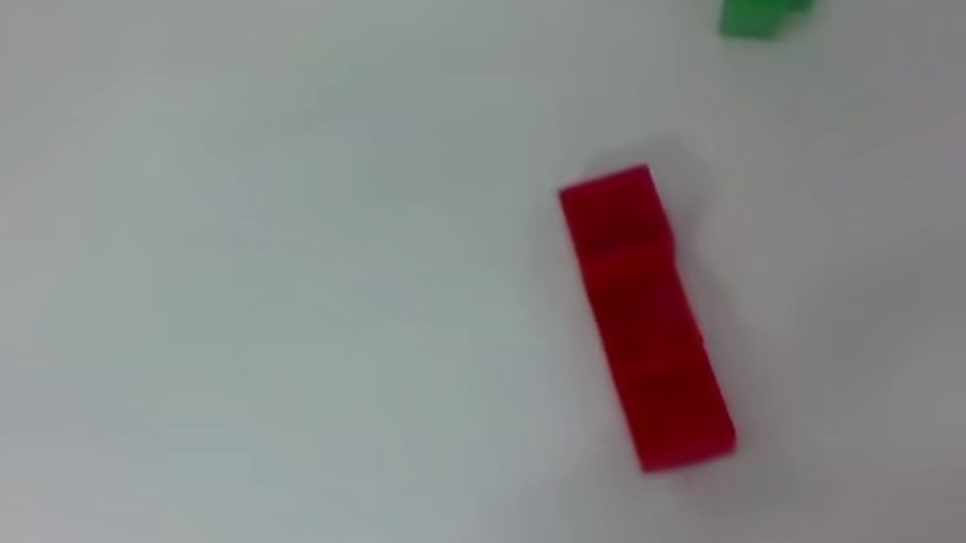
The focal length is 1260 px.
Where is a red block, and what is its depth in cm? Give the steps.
Location: (677, 412)
Opposite edges: (602, 178), (692, 463)
Apparent size = sqrt((692 - 602)^2 + (463 - 178)^2) = 299 px
Real size ≈ 5.0 cm
Distance from the camera = focal length * real size / apparent size = 1260 * 5.0 / 299 = 21.1 cm
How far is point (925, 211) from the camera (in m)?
0.210
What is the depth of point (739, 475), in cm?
21.0
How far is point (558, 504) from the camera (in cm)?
21.6
